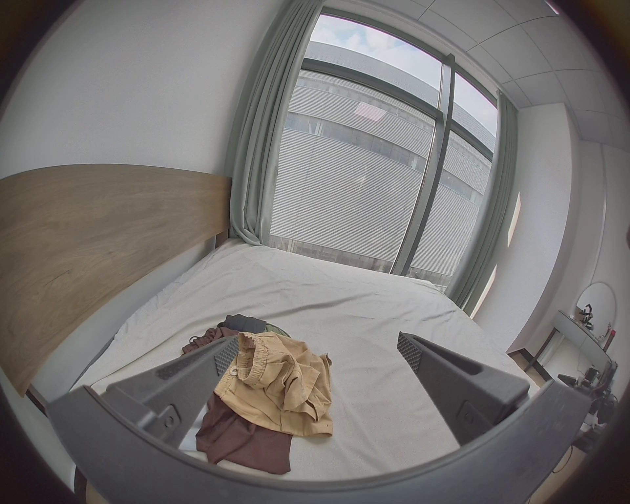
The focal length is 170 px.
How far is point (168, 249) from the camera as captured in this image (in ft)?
1.987

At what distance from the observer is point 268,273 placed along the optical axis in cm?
95.9

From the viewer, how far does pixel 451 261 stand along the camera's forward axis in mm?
1552

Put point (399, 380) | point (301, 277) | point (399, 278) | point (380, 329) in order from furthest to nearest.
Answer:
point (399, 278) → point (301, 277) → point (380, 329) → point (399, 380)

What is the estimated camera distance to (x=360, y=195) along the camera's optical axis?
1417mm

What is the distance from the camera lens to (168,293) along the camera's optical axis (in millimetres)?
560

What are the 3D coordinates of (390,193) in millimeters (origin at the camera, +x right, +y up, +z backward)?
(688, 533, -1428)

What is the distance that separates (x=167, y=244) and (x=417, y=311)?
1.399 metres

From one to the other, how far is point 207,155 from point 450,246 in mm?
2216

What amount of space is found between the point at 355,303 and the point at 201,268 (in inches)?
33.46

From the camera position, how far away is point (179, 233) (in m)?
0.672

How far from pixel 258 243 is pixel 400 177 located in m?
1.380

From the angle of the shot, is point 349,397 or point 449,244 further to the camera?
point 449,244

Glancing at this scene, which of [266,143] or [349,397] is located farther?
[266,143]

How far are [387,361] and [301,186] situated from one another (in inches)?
51.65

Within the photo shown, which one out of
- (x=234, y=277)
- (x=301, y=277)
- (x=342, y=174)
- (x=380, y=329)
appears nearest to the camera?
(x=380, y=329)

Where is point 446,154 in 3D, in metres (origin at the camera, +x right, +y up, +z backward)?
(1.265, 0.938, -1.232)

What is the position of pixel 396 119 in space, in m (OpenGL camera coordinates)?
(0.745, 1.203, -1.206)

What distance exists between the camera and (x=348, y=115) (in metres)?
1.183

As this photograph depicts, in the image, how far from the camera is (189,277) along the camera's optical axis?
0.706 m

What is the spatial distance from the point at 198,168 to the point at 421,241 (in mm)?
1827

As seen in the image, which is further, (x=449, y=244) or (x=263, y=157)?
(x=449, y=244)

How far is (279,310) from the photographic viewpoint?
686 mm
